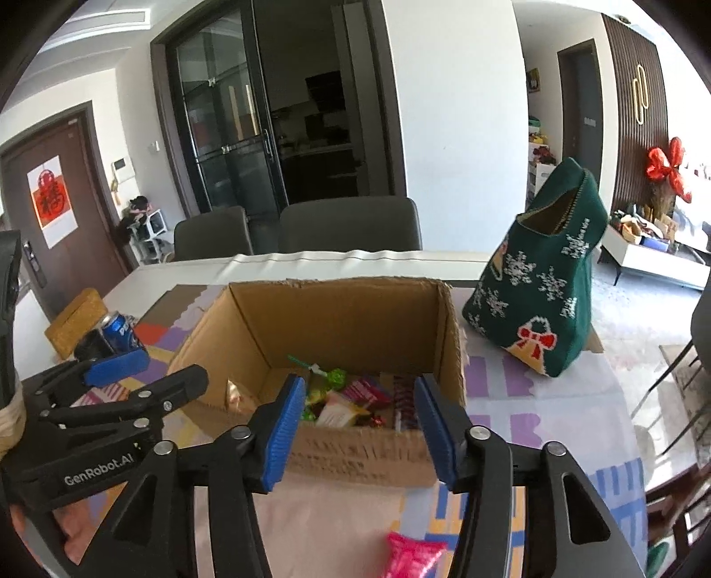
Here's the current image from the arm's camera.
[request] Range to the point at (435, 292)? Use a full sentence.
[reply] The point at (435, 292) has a depth from the camera of 24.4 cm.
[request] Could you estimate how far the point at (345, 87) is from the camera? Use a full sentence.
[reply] Looking through the camera, the point at (345, 87) is about 115.3 cm away.
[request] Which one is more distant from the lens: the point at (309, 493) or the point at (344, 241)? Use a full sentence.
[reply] Of the two, the point at (309, 493) and the point at (344, 241), the farther is the point at (344, 241).
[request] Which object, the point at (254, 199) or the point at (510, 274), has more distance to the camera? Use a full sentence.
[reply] Between the point at (510, 274) and the point at (254, 199), the one that lies farther from the camera is the point at (254, 199).
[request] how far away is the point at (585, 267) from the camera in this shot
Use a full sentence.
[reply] By my estimate, the point at (585, 267) is 24.4 cm from the camera.
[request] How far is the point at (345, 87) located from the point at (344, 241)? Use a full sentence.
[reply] The straight-line distance between the point at (345, 87) and the point at (344, 241) is 115.1 cm.
